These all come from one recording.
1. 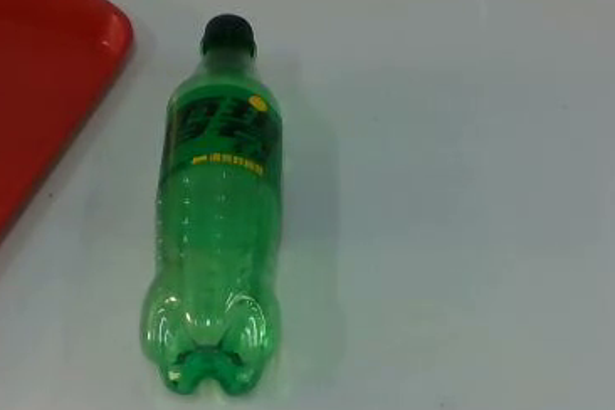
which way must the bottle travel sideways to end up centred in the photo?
Right.

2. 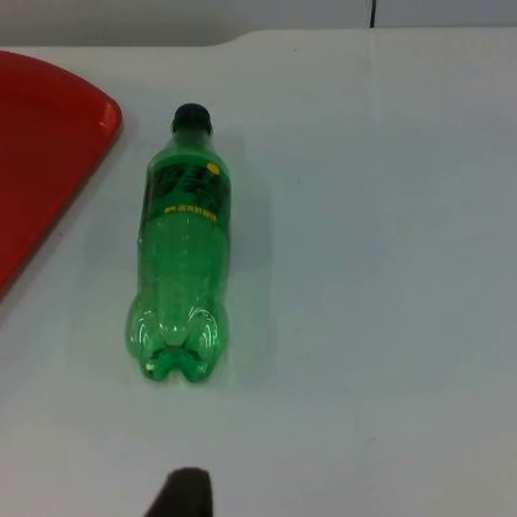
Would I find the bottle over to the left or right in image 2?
Left.

